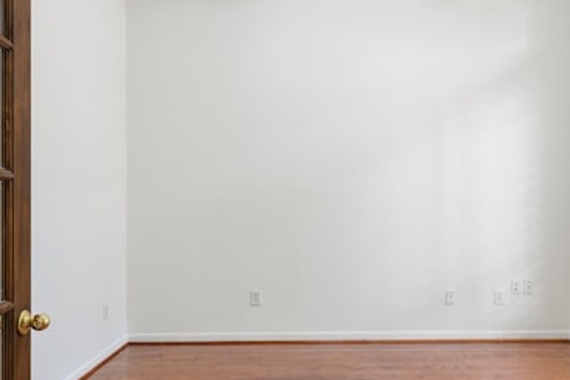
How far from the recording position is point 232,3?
11.8ft

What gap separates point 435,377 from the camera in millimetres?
2711

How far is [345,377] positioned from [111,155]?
221 centimetres

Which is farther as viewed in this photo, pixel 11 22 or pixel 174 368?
pixel 174 368

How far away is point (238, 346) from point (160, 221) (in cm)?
113

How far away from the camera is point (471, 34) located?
349 cm

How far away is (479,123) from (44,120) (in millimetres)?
2915

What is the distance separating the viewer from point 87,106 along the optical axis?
120 inches

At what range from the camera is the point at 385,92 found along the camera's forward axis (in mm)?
3519

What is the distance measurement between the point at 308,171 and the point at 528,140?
174cm

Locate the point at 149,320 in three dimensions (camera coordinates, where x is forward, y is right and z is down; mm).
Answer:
(3574, -1025, 1012)

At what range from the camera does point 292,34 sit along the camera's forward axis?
358 centimetres

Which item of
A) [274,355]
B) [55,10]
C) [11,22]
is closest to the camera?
[11,22]

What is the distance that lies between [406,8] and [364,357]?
2640 millimetres

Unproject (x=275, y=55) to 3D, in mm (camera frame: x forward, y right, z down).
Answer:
(3580, -56, -1027)

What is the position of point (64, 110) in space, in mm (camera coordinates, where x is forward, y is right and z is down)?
(2763, -1244, -443)

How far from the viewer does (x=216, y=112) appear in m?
3.60

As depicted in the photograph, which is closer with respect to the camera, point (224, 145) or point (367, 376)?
point (367, 376)

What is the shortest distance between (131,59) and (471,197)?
9.21ft

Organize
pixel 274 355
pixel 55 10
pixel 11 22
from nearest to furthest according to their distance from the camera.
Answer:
pixel 11 22 → pixel 55 10 → pixel 274 355

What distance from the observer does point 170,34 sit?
11.9 ft

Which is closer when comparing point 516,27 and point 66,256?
point 66,256

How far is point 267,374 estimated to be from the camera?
113 inches
